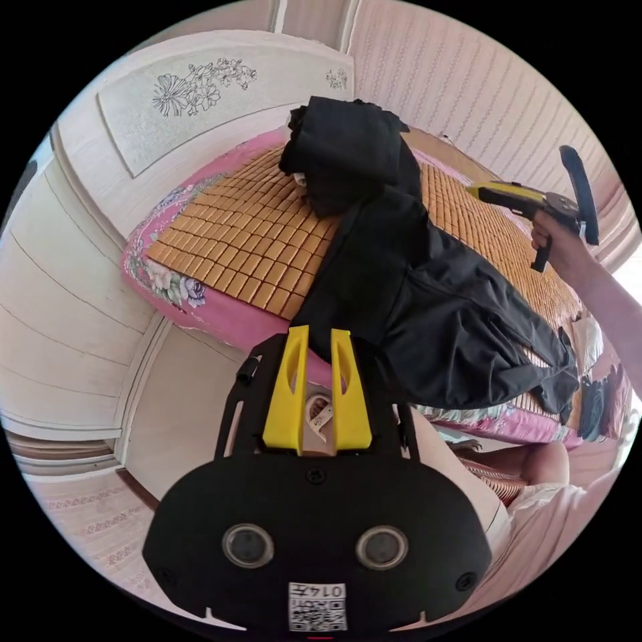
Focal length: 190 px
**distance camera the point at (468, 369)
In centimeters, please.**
25.0 centimeters.

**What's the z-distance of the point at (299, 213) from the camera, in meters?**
0.323 meters.

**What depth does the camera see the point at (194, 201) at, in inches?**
12.8 inches.

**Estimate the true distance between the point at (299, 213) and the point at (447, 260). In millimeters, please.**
304 millimeters.

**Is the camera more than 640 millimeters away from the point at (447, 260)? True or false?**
False.

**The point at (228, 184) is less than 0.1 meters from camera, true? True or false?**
False.

